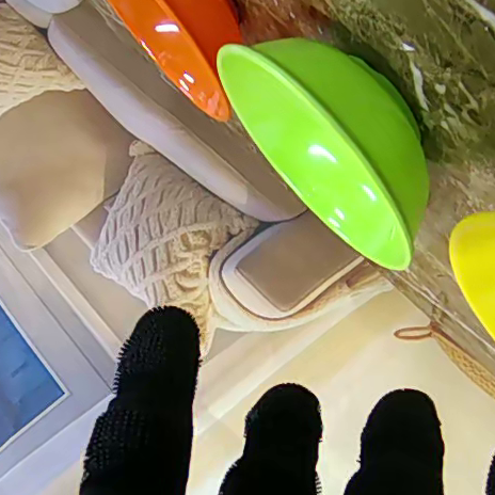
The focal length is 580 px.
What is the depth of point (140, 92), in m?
0.757
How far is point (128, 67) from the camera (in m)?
0.776
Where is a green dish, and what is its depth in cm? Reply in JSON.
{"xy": [325, 116], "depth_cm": 24.5}
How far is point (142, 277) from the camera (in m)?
0.642
